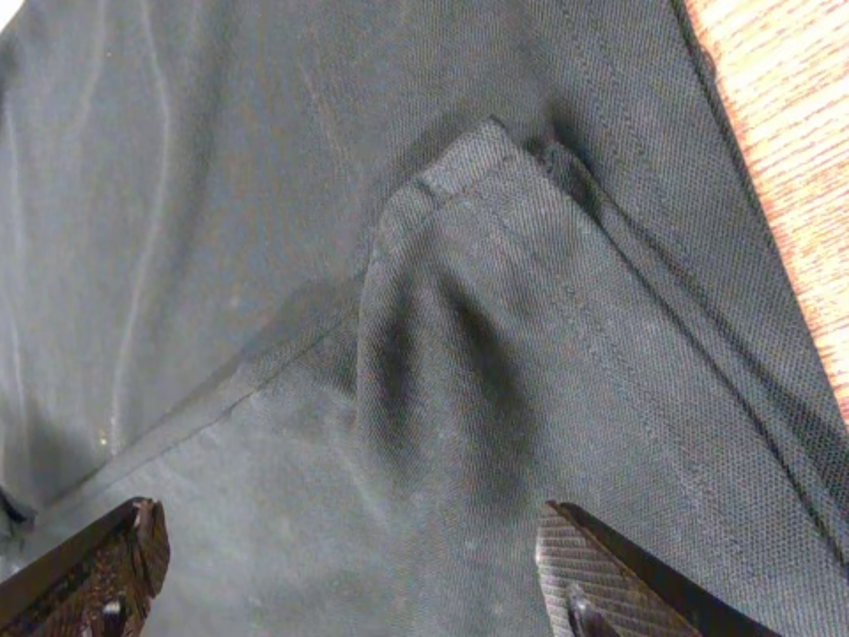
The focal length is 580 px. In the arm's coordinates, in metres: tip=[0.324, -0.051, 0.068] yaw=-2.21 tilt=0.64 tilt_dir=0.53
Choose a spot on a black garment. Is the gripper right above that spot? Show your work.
Black garment: pixel (351, 365)
Spot straight below the gripper: (516, 397)
Gap right in the image: about -0.057 m
Gap up in the image: about 0.000 m
Image right, in the arm's axes = (cos(yaw), sin(yaw)) = (cos(-2.21), sin(-2.21)) = (-0.597, -0.803)
Image up, in the arm's axes = (-sin(yaw), cos(yaw)) = (0.803, -0.597)
Move = gap right * image right + gap up * image up = -0.057 * (-0.597, -0.803) + 0.000 * (0.803, -0.597) = (0.034, 0.046) m
Target = tip + move = (0.324, -0.051) + (0.034, 0.046) = (0.358, -0.005) m
Distance to move = sqrt(0.034^2 + 0.046^2) = 0.057 m
Lined up (within 0.02 m)? 0.057 >= 0.02, so no
